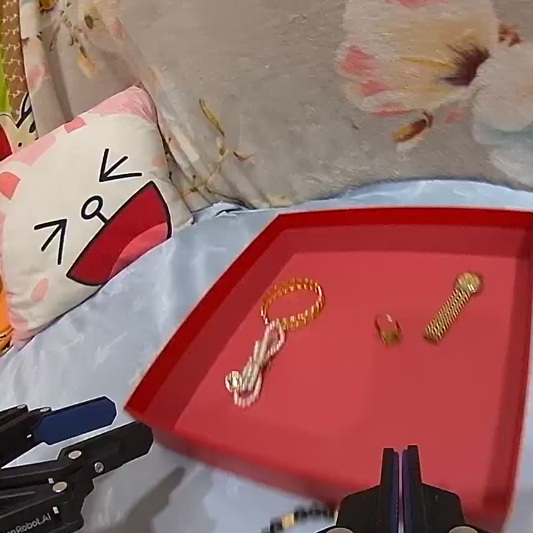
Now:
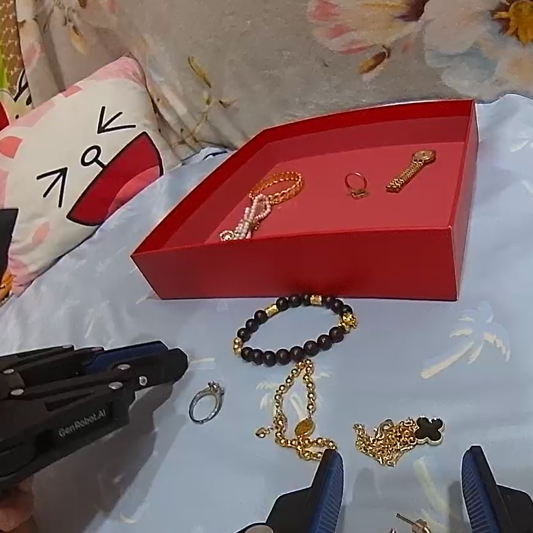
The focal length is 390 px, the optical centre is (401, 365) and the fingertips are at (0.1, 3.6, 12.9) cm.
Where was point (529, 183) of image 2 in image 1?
out of view
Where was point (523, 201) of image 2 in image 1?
out of view
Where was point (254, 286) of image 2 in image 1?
[267, 472]
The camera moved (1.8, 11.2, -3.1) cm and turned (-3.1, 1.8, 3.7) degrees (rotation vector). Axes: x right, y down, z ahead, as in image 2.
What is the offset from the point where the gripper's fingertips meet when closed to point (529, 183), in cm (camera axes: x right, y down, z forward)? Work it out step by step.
Same point in image 1: out of view, so can't triangulate
Estimated depth ≈ 28.8 cm
Right of the camera ≈ 10.7 cm
Down from the camera ≈ -15.2 cm
From the fingertips = (right, down, depth) − fingertips = (10.7, -15.2, 28.8) − (0.1, 3.6, 12.9) = (10.6, -18.8, 15.9) cm
Would closing now pinch that exact spot? no
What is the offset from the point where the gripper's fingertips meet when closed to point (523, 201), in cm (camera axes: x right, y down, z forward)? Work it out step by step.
Same point in image 1: out of view, so can't triangulate
Estimated depth ≈ 27.5 cm
Right of the camera ≈ 9.5 cm
Down from the camera ≈ -12.8 cm
From the fingertips = (right, down, depth) − fingertips = (9.5, -12.8, 27.5) − (0.1, 3.6, 12.9) = (9.4, -16.4, 14.6) cm
Would closing now pinch that exact spot? no
